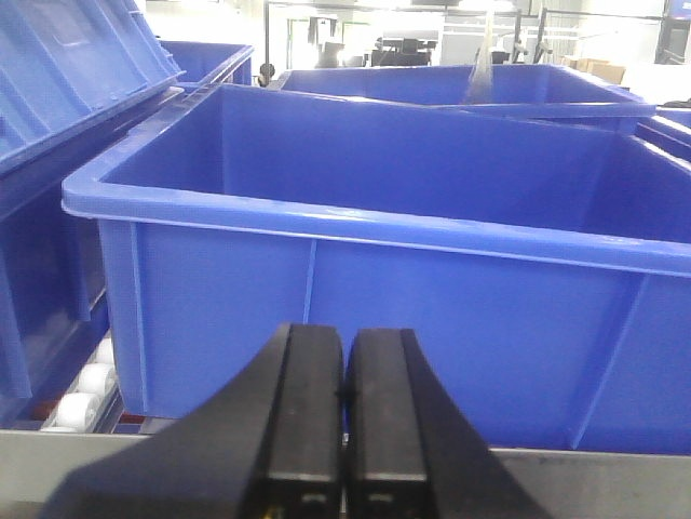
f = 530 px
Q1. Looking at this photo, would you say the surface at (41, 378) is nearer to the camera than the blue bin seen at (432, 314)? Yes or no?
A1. No.

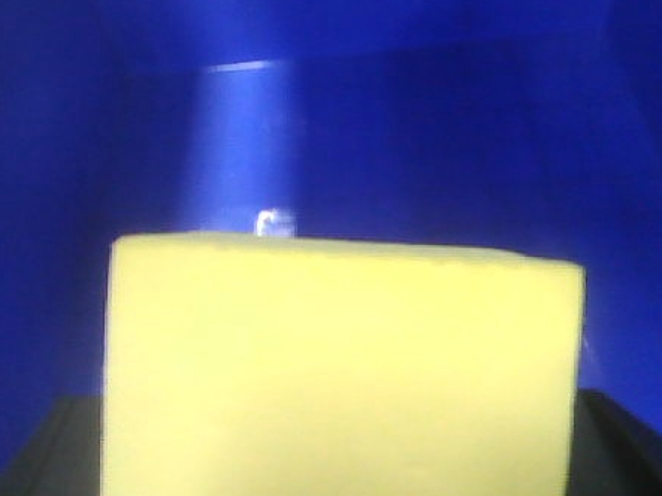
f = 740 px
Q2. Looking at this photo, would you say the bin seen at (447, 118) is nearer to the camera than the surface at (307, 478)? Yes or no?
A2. No.

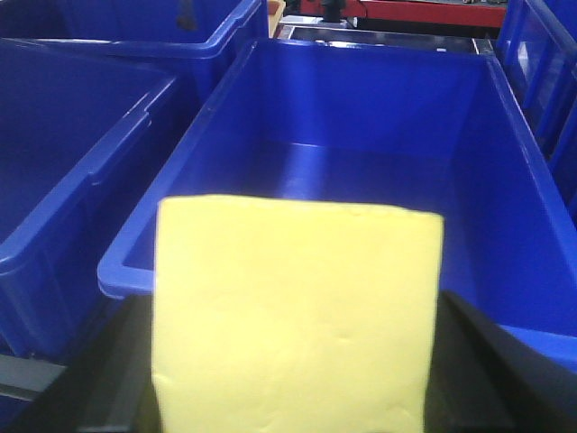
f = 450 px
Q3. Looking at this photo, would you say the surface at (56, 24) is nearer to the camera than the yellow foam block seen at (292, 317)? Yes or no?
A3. No.

